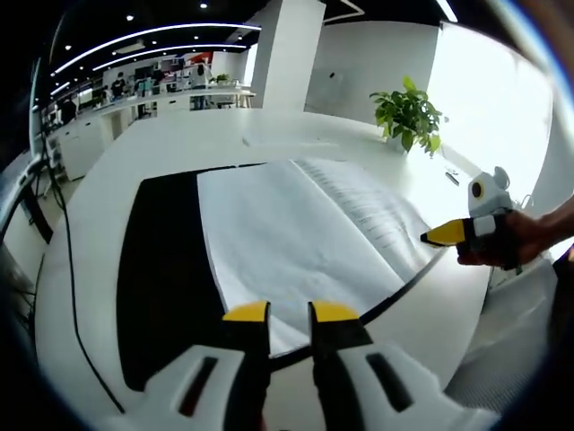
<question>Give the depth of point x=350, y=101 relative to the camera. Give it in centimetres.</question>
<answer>~253.4 cm</answer>
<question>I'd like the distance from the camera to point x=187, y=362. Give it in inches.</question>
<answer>~1.7 in</answer>
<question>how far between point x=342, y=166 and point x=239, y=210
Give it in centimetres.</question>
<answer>~26.3 cm</answer>
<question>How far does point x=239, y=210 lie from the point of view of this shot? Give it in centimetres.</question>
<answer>~24.1 cm</answer>
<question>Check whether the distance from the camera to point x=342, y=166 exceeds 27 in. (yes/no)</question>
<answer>no</answer>
